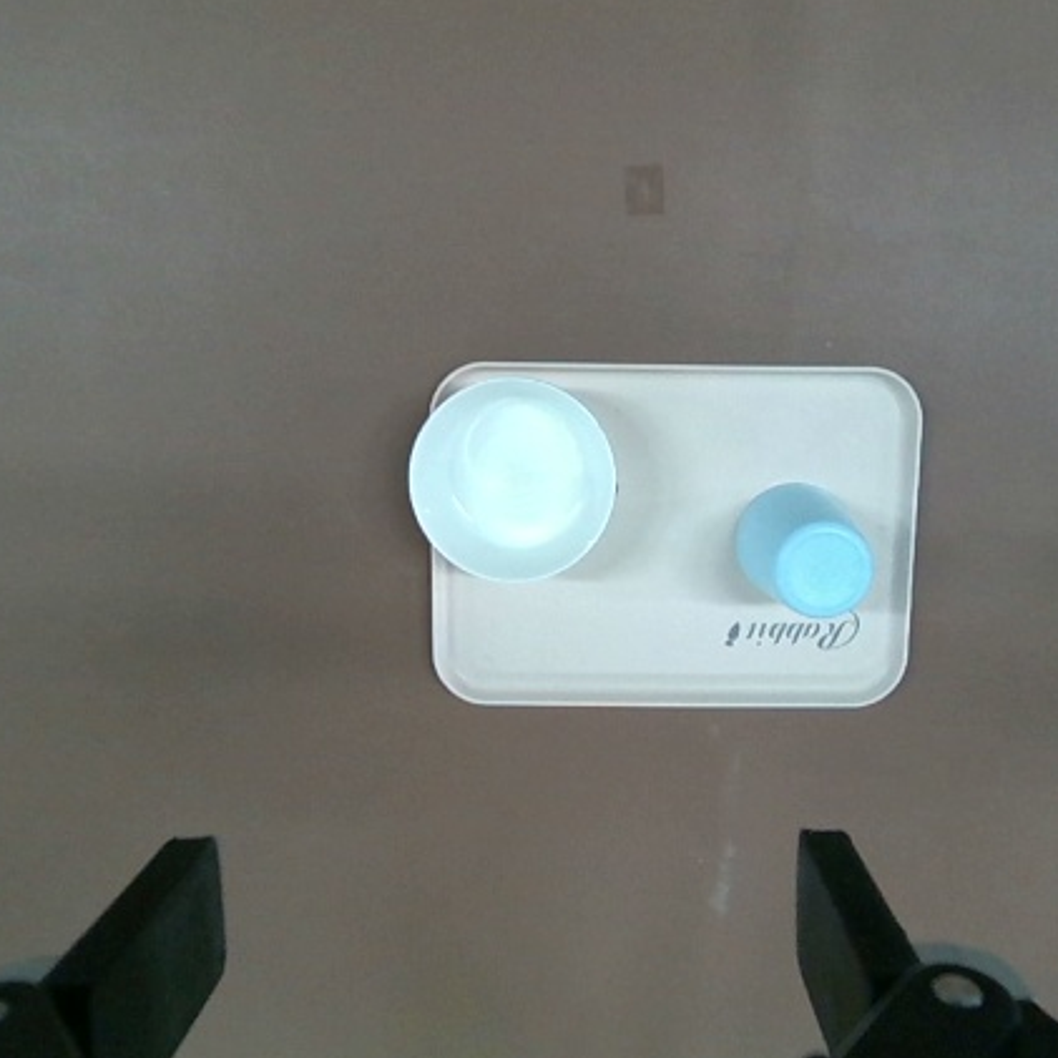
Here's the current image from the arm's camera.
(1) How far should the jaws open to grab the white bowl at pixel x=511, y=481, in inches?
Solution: 4.7
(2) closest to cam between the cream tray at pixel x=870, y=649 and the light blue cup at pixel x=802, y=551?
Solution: light blue cup
